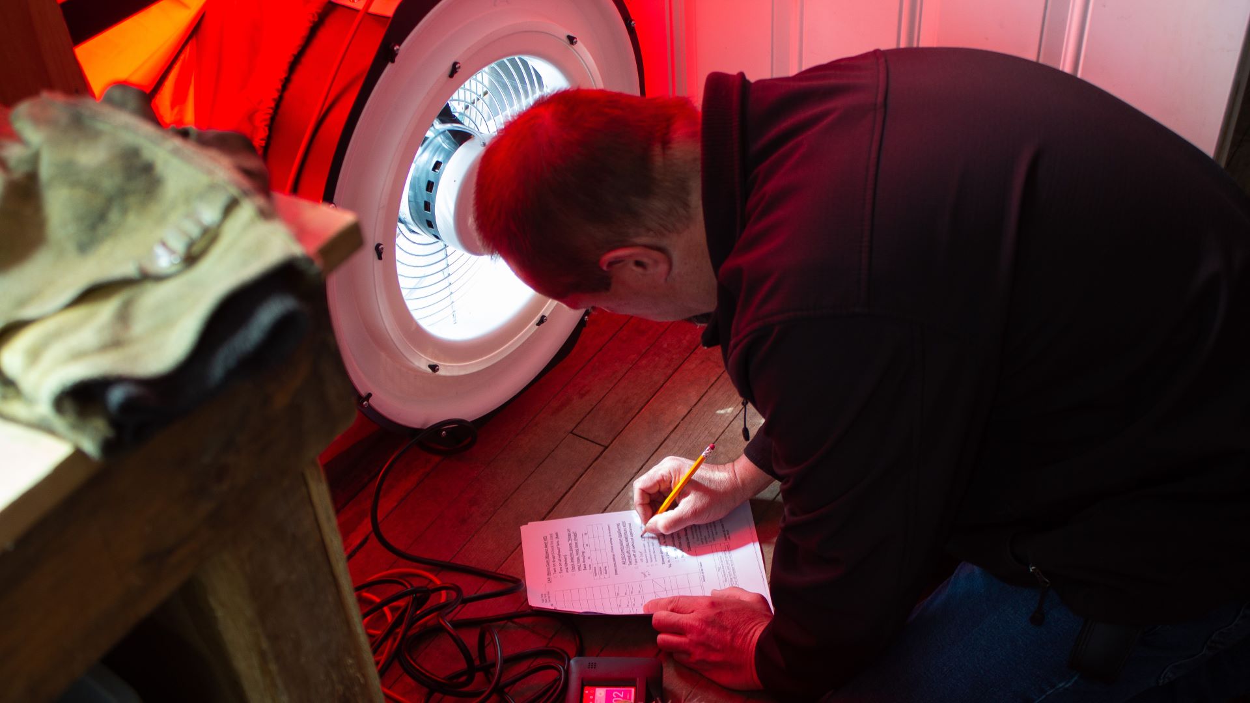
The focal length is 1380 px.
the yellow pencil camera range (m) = 1.58
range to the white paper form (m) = 1.58
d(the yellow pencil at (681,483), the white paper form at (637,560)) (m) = 0.10
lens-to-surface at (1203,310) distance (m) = 1.18
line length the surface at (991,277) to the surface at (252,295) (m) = 0.62
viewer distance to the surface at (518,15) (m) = 1.52
